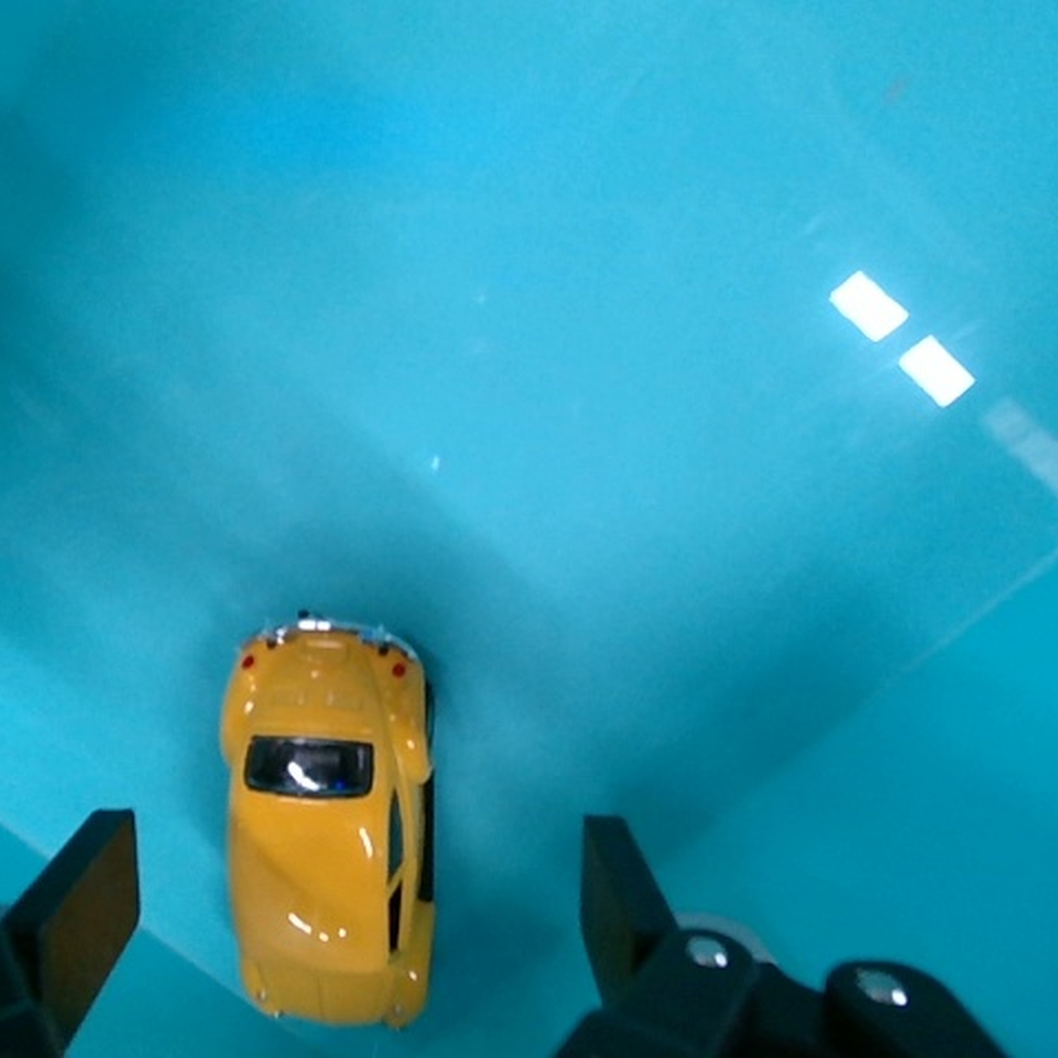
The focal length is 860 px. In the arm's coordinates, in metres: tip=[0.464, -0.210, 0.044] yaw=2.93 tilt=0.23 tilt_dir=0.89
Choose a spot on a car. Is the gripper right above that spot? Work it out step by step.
Car: at (325, 715)
Where the gripper would land: (366, 842)
Gap right in the picture ≈ -0.008 m
Gap up in the picture ≈ 0.024 m
Picture right, in the arm's axes = (cos(yaw), sin(yaw)) = (cos(2.93), sin(2.93)) = (-0.978, 0.210)
Picture up, in the arm's axes = (-sin(yaw), cos(yaw)) = (-0.210, -0.978)
Move = gap right · picture right + gap up · picture up = -0.008 · (-0.978, 0.210) + 0.024 · (-0.210, -0.978) = (0.003, -0.025) m
Goal = tip + move = (0.464, -0.210) + (0.003, -0.025) = (0.467, -0.235) m
Length of the move = √(0.003² + (-0.025)²) = 0.025 m
Lined up (within 0.02 m)? 0.025 ≥ 0.02, so no
